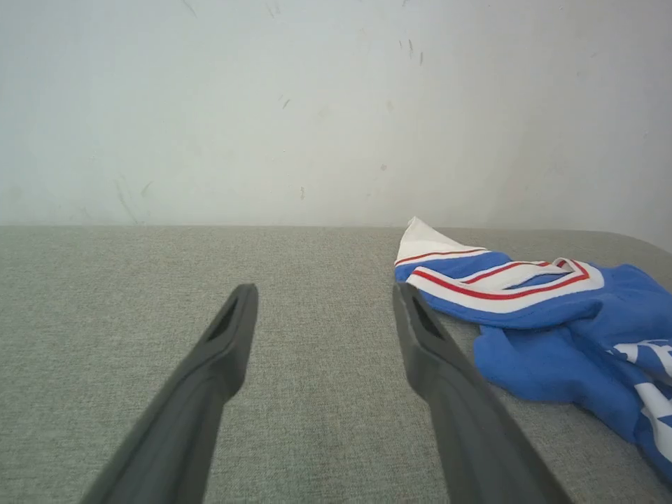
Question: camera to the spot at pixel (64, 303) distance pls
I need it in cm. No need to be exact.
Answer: Looking through the camera, the spot at pixel (64, 303) is about 26 cm away.

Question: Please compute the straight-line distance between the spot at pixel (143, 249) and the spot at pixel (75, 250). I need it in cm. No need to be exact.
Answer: Taking depth into account, the spot at pixel (143, 249) and the spot at pixel (75, 250) are 6 cm apart.

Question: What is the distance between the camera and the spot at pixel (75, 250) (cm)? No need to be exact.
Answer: Relative to the camera, the spot at pixel (75, 250) sits at a depth of 33 cm.

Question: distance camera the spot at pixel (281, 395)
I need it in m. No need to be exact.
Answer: Relative to the camera, the spot at pixel (281, 395) sits at a depth of 0.21 m.

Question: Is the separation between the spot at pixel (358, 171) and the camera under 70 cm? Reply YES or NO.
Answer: YES

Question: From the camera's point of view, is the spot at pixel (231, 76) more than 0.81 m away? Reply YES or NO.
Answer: NO

